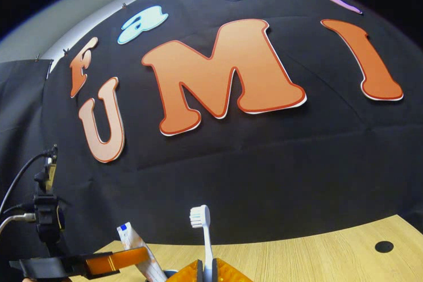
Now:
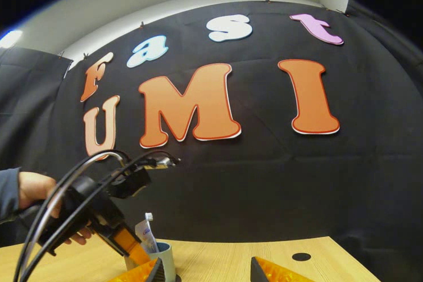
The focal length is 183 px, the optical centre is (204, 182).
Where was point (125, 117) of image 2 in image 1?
[132, 101]
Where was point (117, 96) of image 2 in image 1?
[114, 78]
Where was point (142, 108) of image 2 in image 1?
[153, 84]
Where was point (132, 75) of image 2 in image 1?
[127, 51]
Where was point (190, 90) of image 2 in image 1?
[219, 51]
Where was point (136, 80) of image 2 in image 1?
[135, 54]
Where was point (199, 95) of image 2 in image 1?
[235, 56]
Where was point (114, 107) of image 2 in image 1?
[113, 92]
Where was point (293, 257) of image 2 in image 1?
[376, 248]
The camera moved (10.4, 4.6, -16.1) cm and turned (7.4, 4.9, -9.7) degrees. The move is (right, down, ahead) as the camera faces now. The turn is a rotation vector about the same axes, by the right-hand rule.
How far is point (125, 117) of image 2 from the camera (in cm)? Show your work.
Same point in image 1: (132, 101)
Lens distortion: too large to triangulate
Depth by eye ≈ 63.5 cm
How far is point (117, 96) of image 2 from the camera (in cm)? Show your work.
Same point in image 1: (114, 78)
Lens distortion: too large to triangulate
Depth by eye ≈ 64.1 cm
